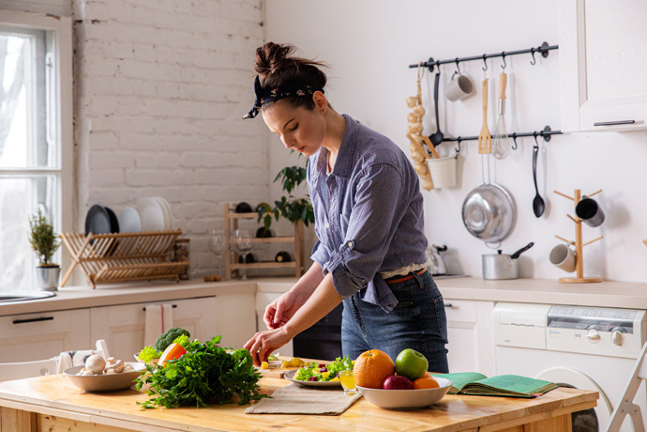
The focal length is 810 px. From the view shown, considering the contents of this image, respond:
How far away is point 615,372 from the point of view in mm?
2939

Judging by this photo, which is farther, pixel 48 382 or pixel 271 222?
pixel 271 222

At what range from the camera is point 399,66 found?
423 centimetres

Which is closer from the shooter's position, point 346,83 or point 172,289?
point 172,289

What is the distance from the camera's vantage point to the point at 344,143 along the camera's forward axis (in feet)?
7.11

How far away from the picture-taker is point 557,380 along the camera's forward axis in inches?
121

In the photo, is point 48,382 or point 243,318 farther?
point 243,318

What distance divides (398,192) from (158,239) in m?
2.21

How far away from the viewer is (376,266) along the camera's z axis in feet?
6.62

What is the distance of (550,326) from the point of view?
3098mm

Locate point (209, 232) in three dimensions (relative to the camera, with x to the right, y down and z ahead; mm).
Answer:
(-643, 93, 4551)

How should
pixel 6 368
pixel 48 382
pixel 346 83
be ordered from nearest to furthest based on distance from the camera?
pixel 48 382 < pixel 6 368 < pixel 346 83

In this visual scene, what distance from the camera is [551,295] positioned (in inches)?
123

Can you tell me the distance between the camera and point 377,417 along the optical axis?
157 cm

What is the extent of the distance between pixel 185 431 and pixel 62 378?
78 centimetres

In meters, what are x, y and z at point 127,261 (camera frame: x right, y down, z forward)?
(-0.97, 0.23, 4.01)

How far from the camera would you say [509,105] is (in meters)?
3.81

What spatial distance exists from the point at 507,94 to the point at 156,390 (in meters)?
2.55

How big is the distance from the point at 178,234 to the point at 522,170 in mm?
1709

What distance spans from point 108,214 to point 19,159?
0.53m

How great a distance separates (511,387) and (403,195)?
1.97 feet

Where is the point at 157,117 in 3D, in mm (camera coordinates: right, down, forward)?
(-898, -529, 4352)

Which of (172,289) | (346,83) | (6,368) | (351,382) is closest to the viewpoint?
(351,382)
